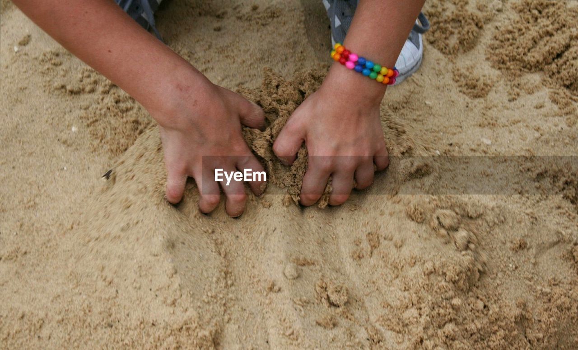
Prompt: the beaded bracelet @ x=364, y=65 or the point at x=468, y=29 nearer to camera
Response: The beaded bracelet @ x=364, y=65 is in front.

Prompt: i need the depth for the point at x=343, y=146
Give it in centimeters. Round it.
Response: That's 56cm.

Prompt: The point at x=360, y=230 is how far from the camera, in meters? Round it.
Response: It's roughly 0.58m from the lens.

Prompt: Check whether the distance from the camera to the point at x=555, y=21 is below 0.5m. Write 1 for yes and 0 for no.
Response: 0

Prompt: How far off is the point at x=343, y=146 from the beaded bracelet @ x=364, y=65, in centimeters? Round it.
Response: Around 7cm.

